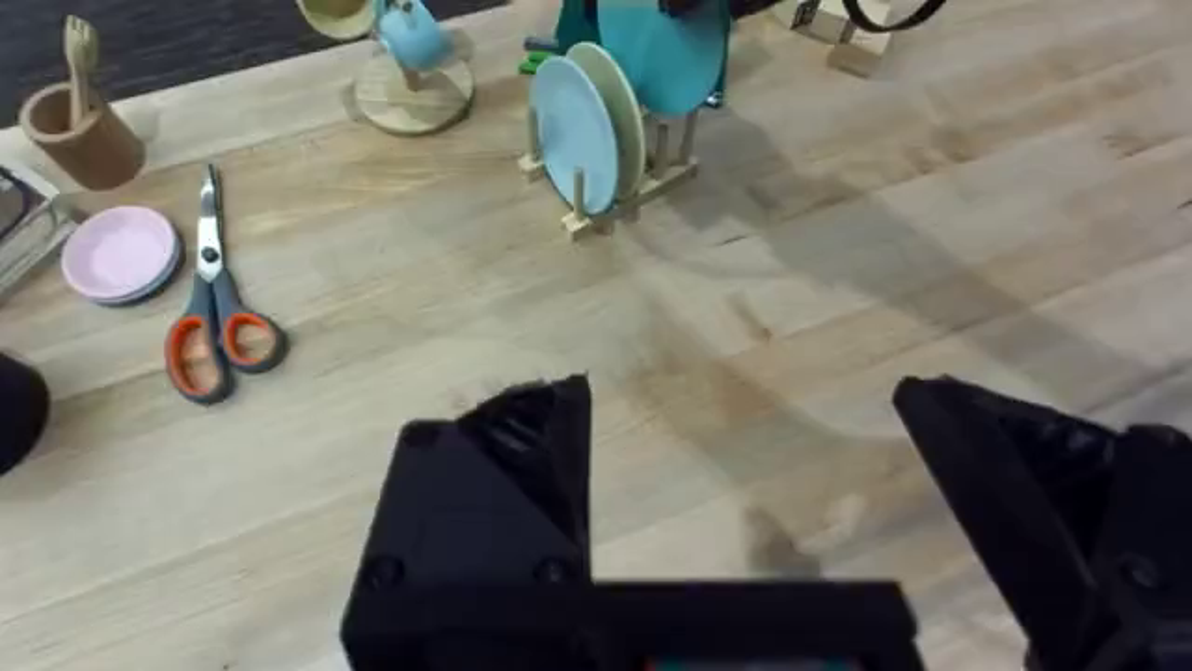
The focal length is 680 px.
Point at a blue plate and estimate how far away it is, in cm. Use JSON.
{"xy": [578, 138], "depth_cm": 49.2}
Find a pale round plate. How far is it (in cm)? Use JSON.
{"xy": [589, 54], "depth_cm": 46.4}
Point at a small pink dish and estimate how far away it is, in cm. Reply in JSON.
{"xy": [121, 248], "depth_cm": 51.3}
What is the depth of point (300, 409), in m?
0.475
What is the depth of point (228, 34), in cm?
159.7
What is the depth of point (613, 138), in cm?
45.5
